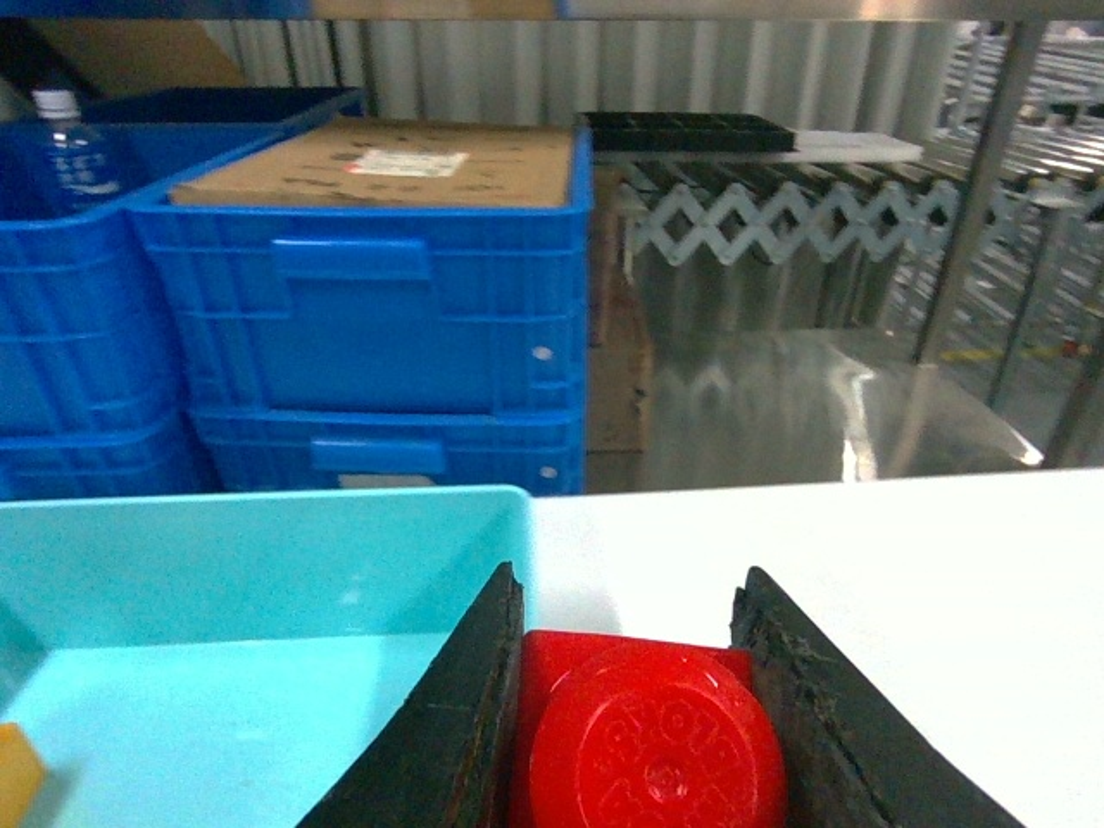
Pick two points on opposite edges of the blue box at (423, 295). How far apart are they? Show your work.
Actual span ≈ 30.5 cm
Edge pixels: (181, 334), (585, 270)
Apparent span = √((585 − 181)² + (334 − 270)²) = 409 px
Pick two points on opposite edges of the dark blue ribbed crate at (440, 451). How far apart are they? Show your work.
Actual span ≈ 30.5 cm
Edge pixels: (211, 451), (581, 452)
Apparent span = √((581 − 211)² + (452 − 451)²) = 370 px
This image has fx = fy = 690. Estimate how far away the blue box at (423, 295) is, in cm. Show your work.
Depth = focal length × actual span ÷ apparent span = 690 × 30.5 ÷ 409 = 51.5 cm
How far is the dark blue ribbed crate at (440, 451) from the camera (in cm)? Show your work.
Depth = focal length × actual span ÷ apparent span = 690 × 30.5 ÷ 370 = 56.9 cm
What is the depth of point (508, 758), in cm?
7.1
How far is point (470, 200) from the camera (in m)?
0.503
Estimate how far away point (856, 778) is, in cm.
6.3
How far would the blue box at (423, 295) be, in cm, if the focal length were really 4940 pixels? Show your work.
Depth = focal length × actual span ÷ apparent span = 4940 × 30.5 ÷ 409 = 368.4 cm
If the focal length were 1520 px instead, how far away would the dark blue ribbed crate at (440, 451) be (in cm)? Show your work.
Depth = focal length × actual span ÷ apparent span = 1520 × 30.5 ÷ 370 = 125.3 cm
